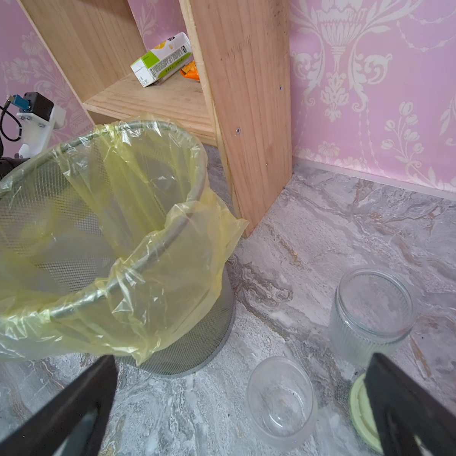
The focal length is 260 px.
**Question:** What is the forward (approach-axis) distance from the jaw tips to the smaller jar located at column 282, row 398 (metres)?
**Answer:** 0.148 metres ahead.

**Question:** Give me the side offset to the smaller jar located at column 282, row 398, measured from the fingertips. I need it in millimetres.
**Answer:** Approximately 58 millimetres to the right.

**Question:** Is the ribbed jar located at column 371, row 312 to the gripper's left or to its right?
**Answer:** Should be right.

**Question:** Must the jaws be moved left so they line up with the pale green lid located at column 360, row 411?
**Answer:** No

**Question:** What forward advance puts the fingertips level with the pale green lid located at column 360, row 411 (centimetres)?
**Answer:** Around 12.4 centimetres to go.

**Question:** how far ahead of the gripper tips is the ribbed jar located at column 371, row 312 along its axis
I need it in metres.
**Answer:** 0.139 metres more.

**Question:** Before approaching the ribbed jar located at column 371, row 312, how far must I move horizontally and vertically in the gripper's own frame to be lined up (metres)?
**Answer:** Shift 0.138 metres to the right and 0.109 metres down.

